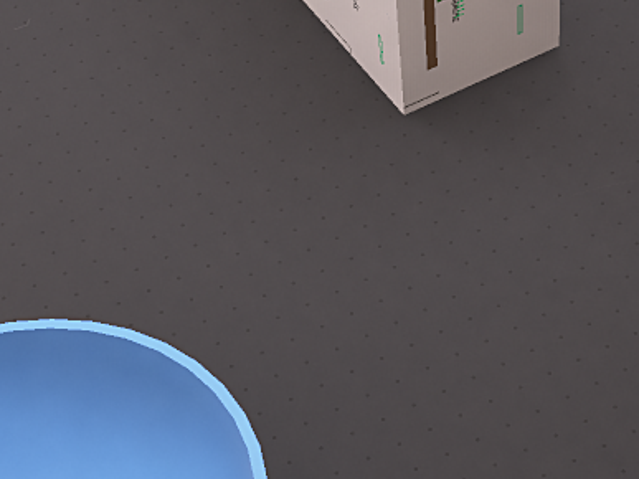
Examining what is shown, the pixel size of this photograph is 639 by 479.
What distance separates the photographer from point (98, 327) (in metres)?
0.458

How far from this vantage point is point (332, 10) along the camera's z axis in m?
0.583

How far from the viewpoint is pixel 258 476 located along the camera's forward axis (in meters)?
0.422

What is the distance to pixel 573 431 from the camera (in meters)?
0.475

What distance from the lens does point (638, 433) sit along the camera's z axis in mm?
473

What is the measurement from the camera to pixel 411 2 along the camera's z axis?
53.2 centimetres

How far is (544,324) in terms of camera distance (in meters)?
0.501

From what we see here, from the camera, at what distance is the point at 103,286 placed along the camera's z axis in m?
0.526
